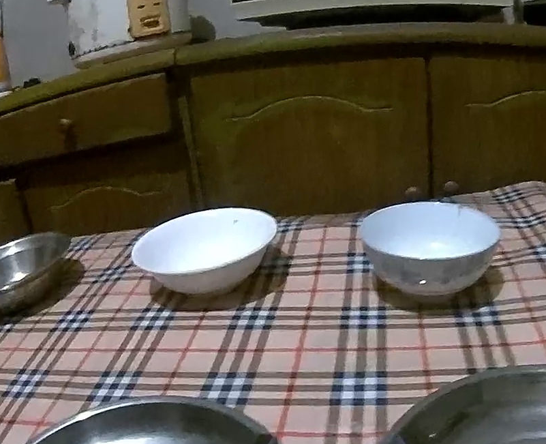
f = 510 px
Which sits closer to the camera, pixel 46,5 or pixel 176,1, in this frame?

Between pixel 46,5 and pixel 176,1, the one closer to the camera is pixel 176,1.

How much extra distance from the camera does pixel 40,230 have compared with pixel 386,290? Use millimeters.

The distance from the camera to pixel 40,230 exceeds that to pixel 386,290 by 486 millimeters.

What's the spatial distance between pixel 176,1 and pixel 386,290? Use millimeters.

Pixel 176,1 and pixel 386,290 sit about 805 millimeters from each other.

